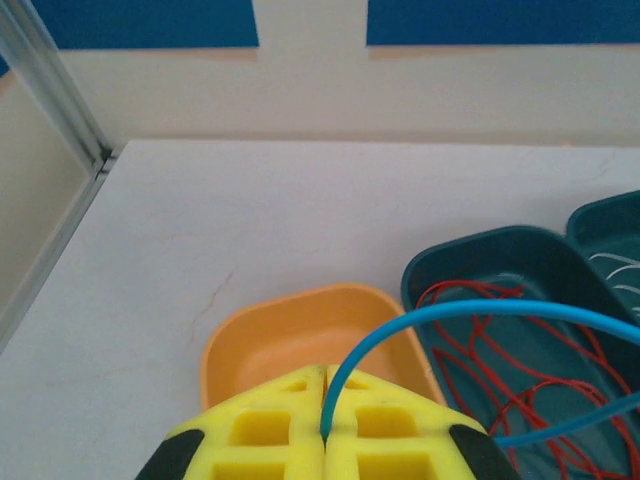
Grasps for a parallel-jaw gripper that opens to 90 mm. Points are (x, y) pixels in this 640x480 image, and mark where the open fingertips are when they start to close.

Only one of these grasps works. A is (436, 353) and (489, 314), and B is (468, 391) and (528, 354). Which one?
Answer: B

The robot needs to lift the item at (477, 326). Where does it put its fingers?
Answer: [[460, 364], [503, 345]]

